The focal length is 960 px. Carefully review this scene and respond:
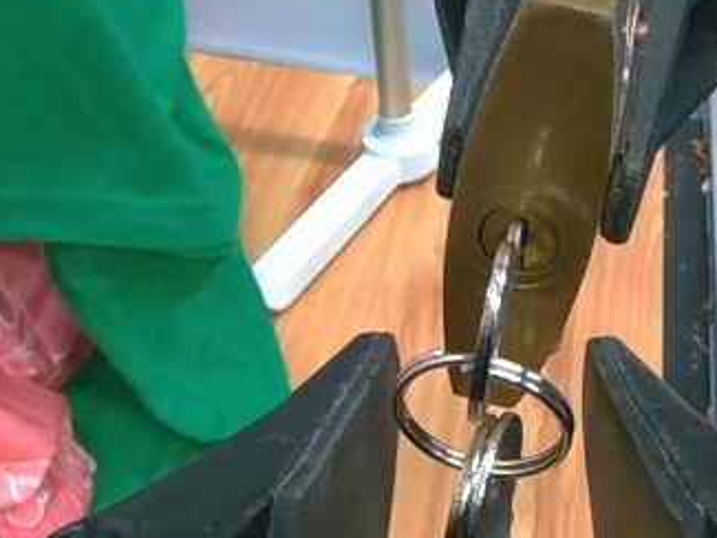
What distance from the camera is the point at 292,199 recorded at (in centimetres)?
69.6

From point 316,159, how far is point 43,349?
274mm

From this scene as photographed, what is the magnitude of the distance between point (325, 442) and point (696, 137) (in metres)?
0.720

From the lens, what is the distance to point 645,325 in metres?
0.613

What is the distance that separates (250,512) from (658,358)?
0.552 meters

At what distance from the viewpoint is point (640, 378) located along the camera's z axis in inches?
4.61

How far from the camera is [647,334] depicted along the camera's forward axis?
23.91 inches

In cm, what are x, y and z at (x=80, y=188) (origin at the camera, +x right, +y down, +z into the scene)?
(-10.3, -3.1, 37.2)

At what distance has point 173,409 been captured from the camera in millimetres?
523

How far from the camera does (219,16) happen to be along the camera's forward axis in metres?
0.888

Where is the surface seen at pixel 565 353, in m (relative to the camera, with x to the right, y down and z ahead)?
(0.133, 0.054, 0.599)

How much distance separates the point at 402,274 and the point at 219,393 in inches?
6.34

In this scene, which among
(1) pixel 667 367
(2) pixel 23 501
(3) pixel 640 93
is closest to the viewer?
(3) pixel 640 93

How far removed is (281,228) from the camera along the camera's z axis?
677 millimetres

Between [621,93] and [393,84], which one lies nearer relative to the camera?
[621,93]

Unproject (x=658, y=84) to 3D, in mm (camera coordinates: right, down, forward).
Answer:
(42, -26, 127)

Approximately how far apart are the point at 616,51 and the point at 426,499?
464mm

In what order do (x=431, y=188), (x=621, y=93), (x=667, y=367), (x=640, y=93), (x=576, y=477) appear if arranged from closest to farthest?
(x=621, y=93), (x=640, y=93), (x=576, y=477), (x=667, y=367), (x=431, y=188)

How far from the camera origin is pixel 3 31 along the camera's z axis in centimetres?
32.7

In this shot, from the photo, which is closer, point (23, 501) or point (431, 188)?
point (23, 501)

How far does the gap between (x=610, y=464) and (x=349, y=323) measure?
20.10 inches

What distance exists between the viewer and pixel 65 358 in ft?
1.785

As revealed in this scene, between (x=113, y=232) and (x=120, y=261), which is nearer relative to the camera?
(x=113, y=232)
